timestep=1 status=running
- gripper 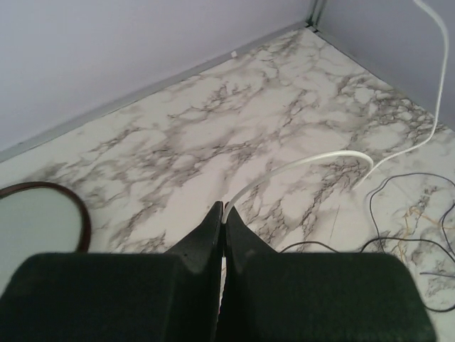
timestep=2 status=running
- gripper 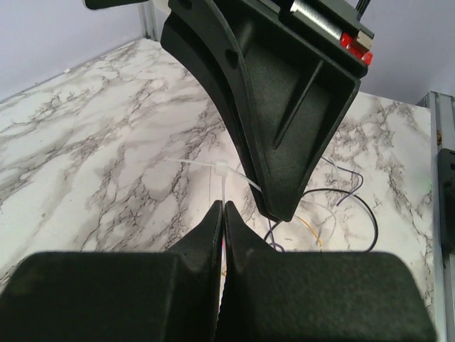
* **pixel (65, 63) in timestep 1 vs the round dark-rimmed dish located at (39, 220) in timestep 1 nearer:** The round dark-rimmed dish located at (39, 220) in timestep 1.
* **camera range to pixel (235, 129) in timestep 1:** 54.8 centimeters.
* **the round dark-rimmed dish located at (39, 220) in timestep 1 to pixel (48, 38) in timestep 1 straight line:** 28.4 centimeters.
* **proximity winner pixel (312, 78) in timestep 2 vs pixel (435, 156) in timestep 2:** Pixel (312, 78) in timestep 2.
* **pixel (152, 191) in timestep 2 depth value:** 36.3 centimeters.
